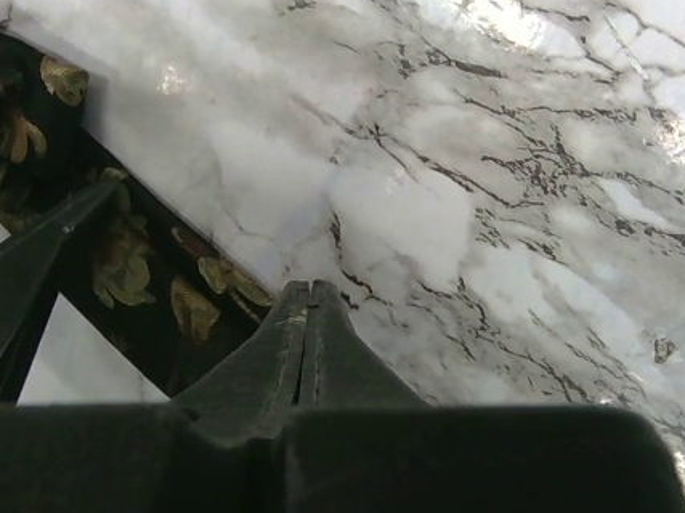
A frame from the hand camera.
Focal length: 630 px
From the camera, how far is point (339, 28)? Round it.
17cm.
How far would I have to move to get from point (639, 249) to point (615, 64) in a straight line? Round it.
5cm.
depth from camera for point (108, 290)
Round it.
20cm.
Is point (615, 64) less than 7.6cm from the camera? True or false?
False.
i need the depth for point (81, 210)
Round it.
17cm.
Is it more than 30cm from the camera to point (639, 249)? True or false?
False.
